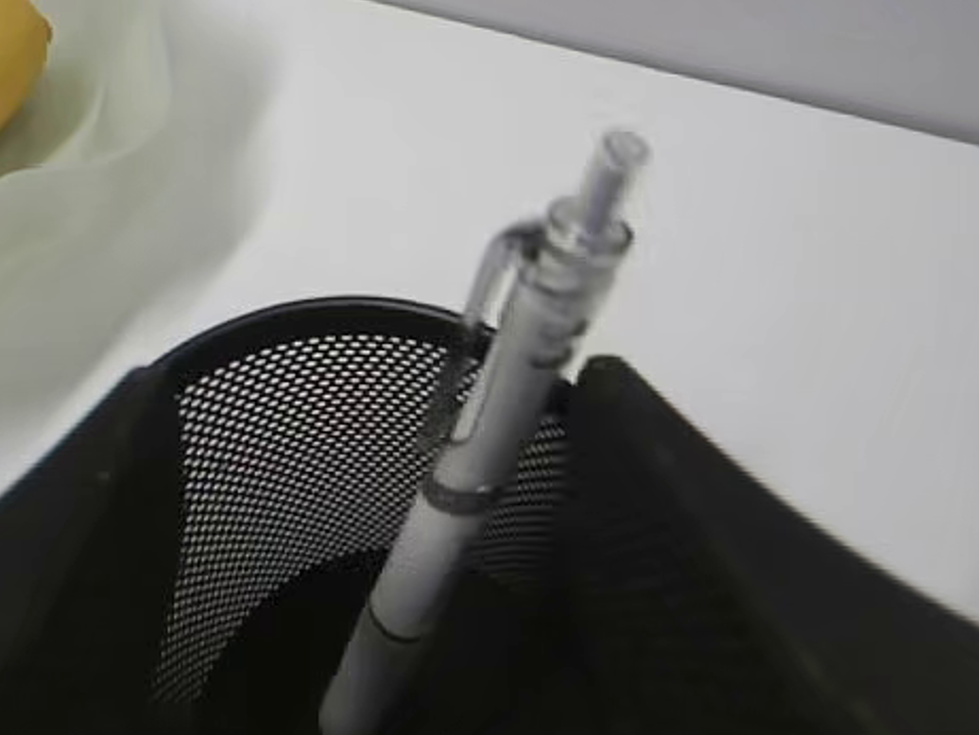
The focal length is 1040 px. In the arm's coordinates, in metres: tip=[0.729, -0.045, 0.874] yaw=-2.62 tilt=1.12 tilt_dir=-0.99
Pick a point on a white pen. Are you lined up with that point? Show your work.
White pen: pixel (493, 462)
Where the gripper would land if lowered straight down: (397, 541)
Gap right in the picture ≈ 0.013 m
Gap up in the picture ≈ 0.003 m
Picture right, in the arm's axes = (cos(yaw), sin(yaw)) = (cos(-2.62), sin(-2.62)) = (-0.867, -0.498)
Picture up, in the arm's axes = (-sin(yaw), cos(yaw)) = (0.498, -0.867)
Move = gap right × picture right + gap up × picture up = 0.013 × (-0.867, -0.498) + 0.003 × (0.498, -0.867) = (-0.010, -0.009) m
Target = tip + move = (0.729, -0.045) + (-0.010, -0.009) = (0.719, -0.054) m
Distance to move = √((-0.010)² + (-0.009)²) = 0.013 m
Lined up (within 0.02 m)? 0.013 < 0.02, so yes
